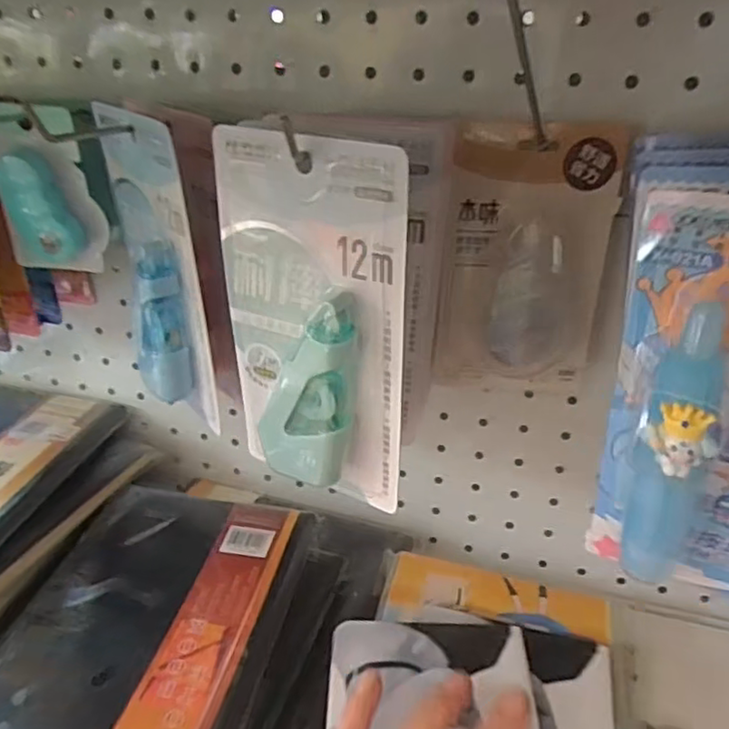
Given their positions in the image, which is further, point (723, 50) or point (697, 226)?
point (723, 50)

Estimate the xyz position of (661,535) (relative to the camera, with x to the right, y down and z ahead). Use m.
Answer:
(0.107, 0.062, 0.235)

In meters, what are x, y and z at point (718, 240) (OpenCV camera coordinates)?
(0.110, -0.038, 0.201)

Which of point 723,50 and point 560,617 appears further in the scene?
point 560,617

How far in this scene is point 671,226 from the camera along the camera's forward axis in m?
0.206

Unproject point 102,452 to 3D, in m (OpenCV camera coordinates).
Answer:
(-0.186, 0.063, 0.461)

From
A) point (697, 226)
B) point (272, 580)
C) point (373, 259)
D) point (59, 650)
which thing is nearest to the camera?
point (697, 226)

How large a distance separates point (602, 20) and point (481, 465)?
0.842 feet

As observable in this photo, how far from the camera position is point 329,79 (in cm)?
33.6

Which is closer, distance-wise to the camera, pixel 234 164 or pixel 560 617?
pixel 234 164

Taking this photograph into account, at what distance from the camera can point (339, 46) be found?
32.8 centimetres

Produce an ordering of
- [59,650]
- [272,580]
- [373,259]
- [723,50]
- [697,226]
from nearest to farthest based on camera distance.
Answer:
[697,226] → [373,259] → [723,50] → [59,650] → [272,580]

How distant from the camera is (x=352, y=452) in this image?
0.932 feet

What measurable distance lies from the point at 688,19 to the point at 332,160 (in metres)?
0.177

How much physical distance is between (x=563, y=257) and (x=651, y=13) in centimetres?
11.0

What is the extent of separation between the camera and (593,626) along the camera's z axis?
0.364 meters

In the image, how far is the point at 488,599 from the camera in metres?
0.377

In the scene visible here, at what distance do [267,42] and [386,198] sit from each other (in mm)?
173

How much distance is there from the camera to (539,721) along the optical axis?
304mm

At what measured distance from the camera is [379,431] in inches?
10.71

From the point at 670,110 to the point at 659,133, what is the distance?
0.011 metres

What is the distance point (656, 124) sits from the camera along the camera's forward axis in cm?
29.9

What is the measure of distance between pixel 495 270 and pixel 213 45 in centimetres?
19.2
